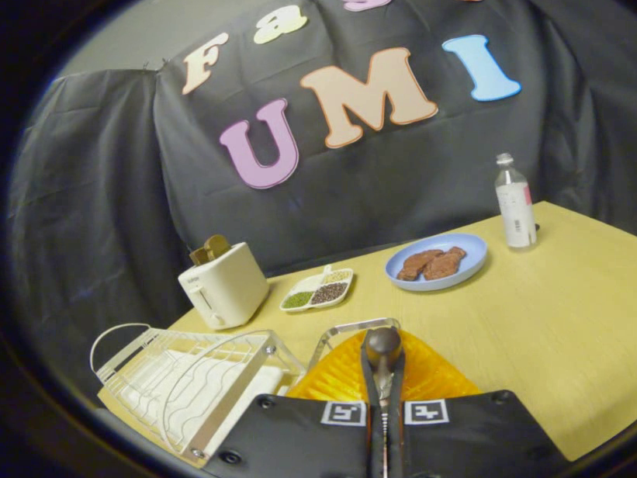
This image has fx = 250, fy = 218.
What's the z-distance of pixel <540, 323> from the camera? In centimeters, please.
18.7 centimeters.
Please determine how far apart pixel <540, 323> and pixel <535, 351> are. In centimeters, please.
That's roughly 4.6 centimeters.
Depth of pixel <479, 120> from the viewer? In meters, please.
Somewhere near 0.536 meters.
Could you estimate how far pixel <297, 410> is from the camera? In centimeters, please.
Estimated at 6.7 centimeters.
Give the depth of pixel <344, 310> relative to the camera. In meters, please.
It's about 0.438 meters away.
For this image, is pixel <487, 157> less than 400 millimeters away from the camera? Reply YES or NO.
NO
